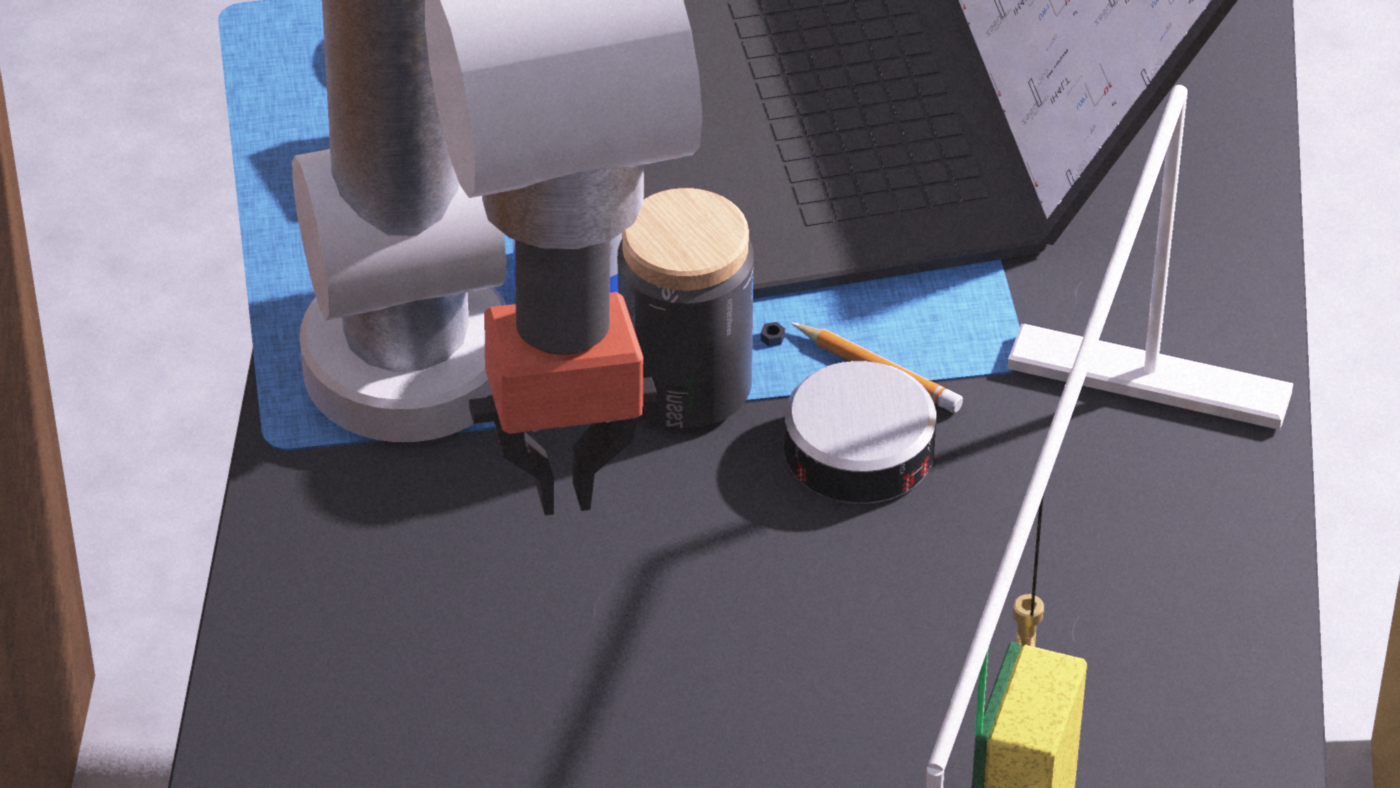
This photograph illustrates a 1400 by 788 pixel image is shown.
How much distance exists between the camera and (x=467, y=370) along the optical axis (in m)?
2.46

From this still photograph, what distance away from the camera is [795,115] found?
8.661ft

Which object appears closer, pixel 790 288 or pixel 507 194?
pixel 507 194

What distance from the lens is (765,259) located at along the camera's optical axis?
255.4 cm

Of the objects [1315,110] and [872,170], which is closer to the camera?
[872,170]

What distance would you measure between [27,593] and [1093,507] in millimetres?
1055

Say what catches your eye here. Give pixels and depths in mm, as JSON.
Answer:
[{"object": "bolt", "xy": [1026, 619], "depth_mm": 2227}, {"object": "can", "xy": [859, 432], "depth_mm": 2428}]

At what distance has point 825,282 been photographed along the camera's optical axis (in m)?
2.55

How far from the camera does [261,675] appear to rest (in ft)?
7.72

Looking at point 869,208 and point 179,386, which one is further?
point 179,386

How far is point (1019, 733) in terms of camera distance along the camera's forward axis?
83.79 inches

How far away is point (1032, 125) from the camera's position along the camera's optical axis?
260.0 cm

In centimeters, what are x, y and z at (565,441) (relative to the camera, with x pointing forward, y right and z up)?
(247.2, -7.6, -2.7)

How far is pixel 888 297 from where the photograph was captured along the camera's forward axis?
8.364 ft

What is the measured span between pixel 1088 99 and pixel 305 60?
1.620 feet

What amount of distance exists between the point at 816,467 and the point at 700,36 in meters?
0.38

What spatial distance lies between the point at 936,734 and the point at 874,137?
45.3cm

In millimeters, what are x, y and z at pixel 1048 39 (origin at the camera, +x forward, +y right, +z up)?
(2605, 209, 212)
